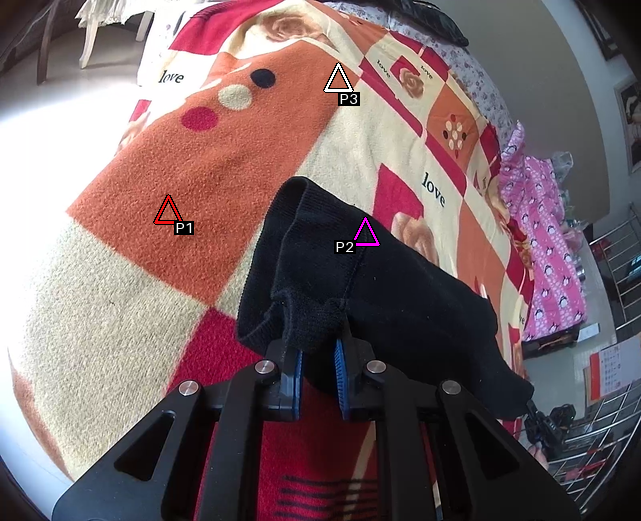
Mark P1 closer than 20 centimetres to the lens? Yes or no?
Yes
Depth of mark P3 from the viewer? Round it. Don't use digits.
Twenty-five centimetres
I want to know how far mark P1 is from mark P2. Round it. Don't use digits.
Twelve centimetres
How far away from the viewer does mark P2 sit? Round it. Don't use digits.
Sixteen centimetres
